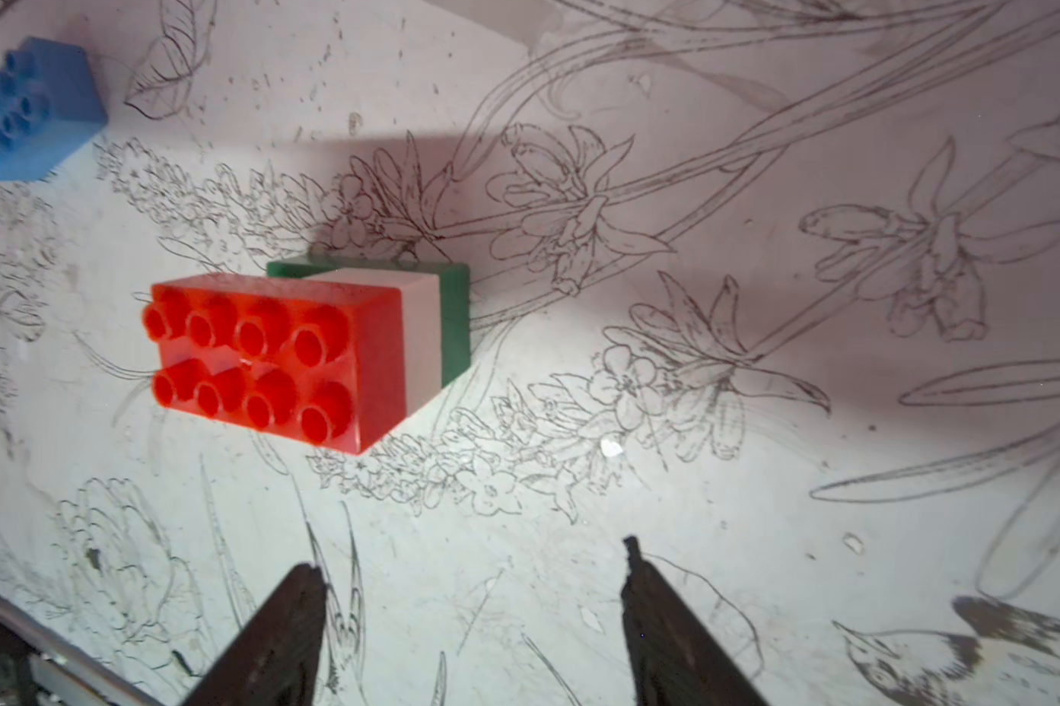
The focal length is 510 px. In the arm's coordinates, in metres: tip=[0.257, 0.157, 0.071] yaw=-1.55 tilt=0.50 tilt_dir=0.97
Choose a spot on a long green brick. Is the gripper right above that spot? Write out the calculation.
Long green brick: at (453, 275)
Going straight down, the gripper lands at: (561, 443)
Gap right in the image ≈ -0.031 m
Gap up in the image ≈ 0.047 m
Image right, in the arm's axes = (cos(yaw), sin(yaw)) = (cos(-1.55), sin(-1.55)) = (0.021, -1.000)
Image up, in the arm's axes = (-sin(yaw), cos(yaw)) = (1.000, 0.021)
Move = gap right × image right + gap up × image up = -0.031 × (0.021, -1.000) + 0.047 × (1.000, 0.021) = (0.046, 0.032) m
Goal = tip + move = (0.257, 0.157) + (0.046, 0.032) = (0.303, 0.189) m
Distance to move = √(0.046² + 0.032²) = 0.056 m
Lined up (within 0.02 m)? 0.056 ≥ 0.02, so no
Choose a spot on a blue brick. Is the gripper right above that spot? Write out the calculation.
Blue brick: at (33, 116)
Going straight down, the gripper lands at: (561, 443)
Gap right in the image ≈ -0.201 m
Gap up in the image ≈ 0.095 m
Image right, in the arm's axes = (cos(yaw), sin(yaw)) = (cos(-1.55), sin(-1.55)) = (0.021, -1.000)
Image up, in the arm's axes = (-sin(yaw), cos(yaw)) = (1.000, 0.021)
Move = gap right × image right + gap up × image up = -0.201 × (0.021, -1.000) + 0.095 × (1.000, 0.021) = (0.091, 0.203) m
Goal = tip + move = (0.257, 0.157) + (0.091, 0.203) = (0.348, 0.360) m
Distance to move = √(0.091² + 0.203²) = 0.222 m
Lined up (within 0.02 m)? 0.222 ≥ 0.02, so no
